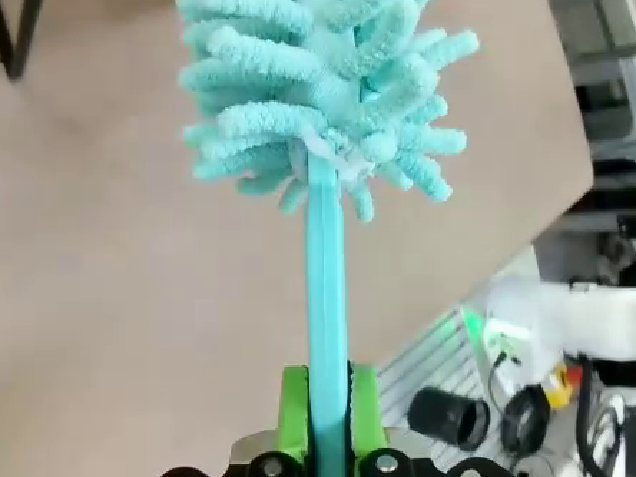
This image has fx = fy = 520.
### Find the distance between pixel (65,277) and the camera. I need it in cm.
36.0 centimetres.

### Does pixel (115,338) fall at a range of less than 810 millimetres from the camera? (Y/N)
Y.

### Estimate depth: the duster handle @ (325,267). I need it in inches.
4.9 inches.

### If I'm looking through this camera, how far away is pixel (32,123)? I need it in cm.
34.5 centimetres.

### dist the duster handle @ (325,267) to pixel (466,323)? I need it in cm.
80.9 centimetres.

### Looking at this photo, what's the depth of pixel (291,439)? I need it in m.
0.111 metres.

